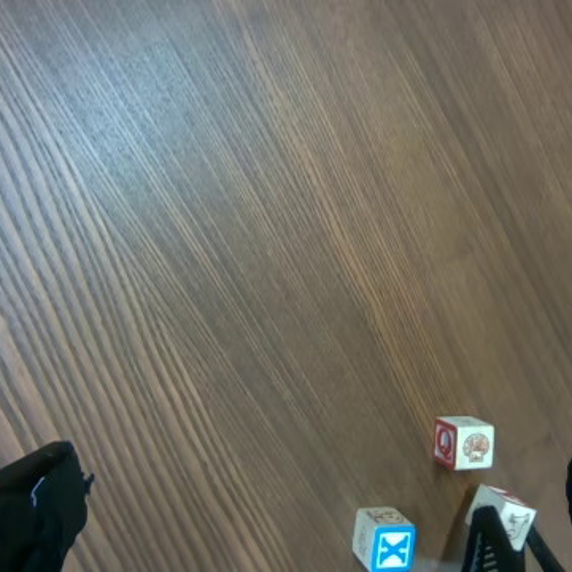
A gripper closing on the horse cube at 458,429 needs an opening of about 4cm.
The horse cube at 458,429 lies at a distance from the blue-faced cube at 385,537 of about 8cm.
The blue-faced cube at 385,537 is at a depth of 33cm.
